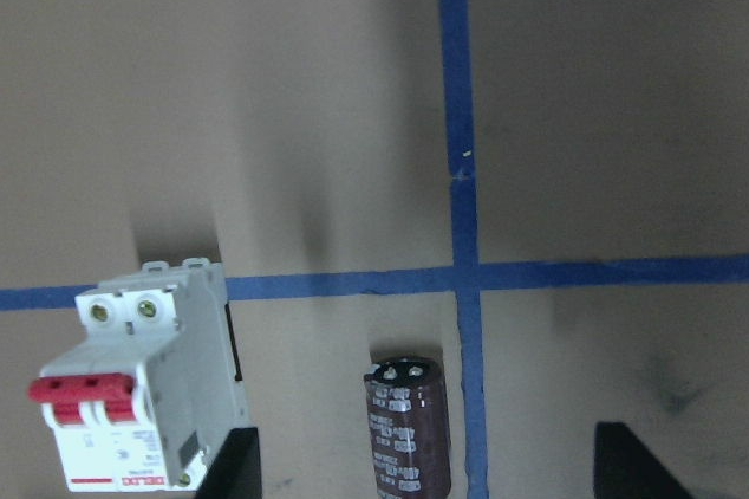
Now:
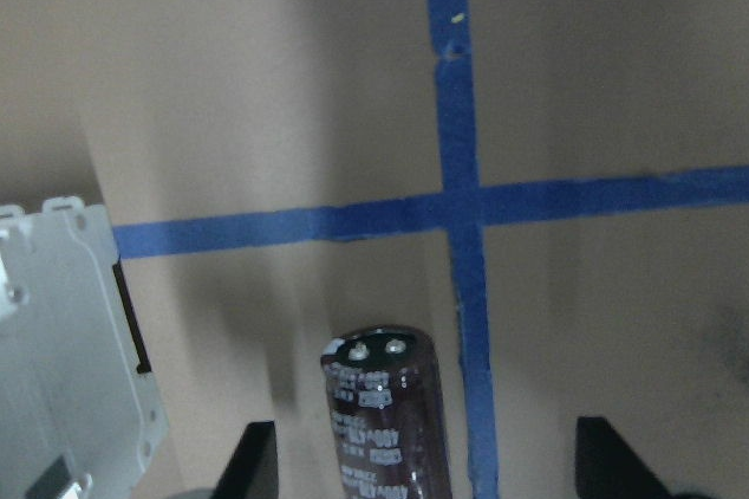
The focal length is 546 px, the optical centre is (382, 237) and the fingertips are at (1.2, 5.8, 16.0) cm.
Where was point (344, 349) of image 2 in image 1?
[380, 371]
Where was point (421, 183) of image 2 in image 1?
[438, 259]
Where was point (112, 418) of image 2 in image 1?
[220, 410]
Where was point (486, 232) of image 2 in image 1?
[482, 294]
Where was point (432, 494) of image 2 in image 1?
[436, 481]
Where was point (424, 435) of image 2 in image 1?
[432, 434]
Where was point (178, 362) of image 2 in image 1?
[261, 374]
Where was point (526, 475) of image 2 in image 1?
[508, 473]
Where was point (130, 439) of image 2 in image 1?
[228, 426]
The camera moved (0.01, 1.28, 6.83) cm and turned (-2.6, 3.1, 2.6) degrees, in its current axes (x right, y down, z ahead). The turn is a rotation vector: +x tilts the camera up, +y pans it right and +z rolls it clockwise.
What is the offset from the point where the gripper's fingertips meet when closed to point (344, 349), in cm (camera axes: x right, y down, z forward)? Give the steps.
Match in image 1: (380, 371)
Lens distortion: small
Without the rotation = (380, 371) rotated by (2.6, -3.1, -2.6) degrees = (356, 346)
Shift in x = 356 - 344 = 12 px
Pixels from centre = 356 - 382 = -26 px
Depth = (focal length * move right - pixels from centre * move ahead) / shift = (546 * 0.01 - (-26) * 6.83) / 12 = (5.46 - (-177.58)) / 12 = 183.04 / 12 = 15.3 cm
Right of the camera = (x - centre x) * depth / focal length = (344 - 382) * 15.3 / 546 = -1.1 cm
Down from the camera = (y - centre y) * depth / focal length = (349 - 237) * 15.3 / 546 = 3.1 cm
Offset = (right, down, depth) - fingertips = (-1.1, 3.1, 15.3) - (1.2, 5.8, 16.0) = (-2.3, -2.7, -0.7) cm
Between the fingers? no
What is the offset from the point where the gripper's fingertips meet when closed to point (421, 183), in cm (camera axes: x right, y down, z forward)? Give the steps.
Match in image 1: (438, 259)
Lens distortion: small
Without the rotation = (438, 259) rotated by (2.6, -3.1, -2.6) degrees = (409, 232)
Shift in y = 232 - 183 = 49 px
Pixels from centre = 232 - 237 = -5 px
Depth = (focal length * move down - pixels from centre * move ahead) / shift = (546 * 1.28 - (-5) * 6.83) / 49 = (698.88 - (-34.15)) / 49 = 733.03 / 49 = 15.0 cm
Right of the camera = (x - centre x) * depth / focal length = (421 - 382) * 15.0 / 546 = 1.1 cm
Down from the camera = (y - centre y) * depth / focal length = (183 - 237) * 15.0 / 546 = -1.5 cm
Offset = (right, down, depth) - fingertips = (1.1, -1.5, 15.0) - (1.2, 5.8, 16.0) = (-0.1, -7.3, -1.0) cm
Between the fingers? no
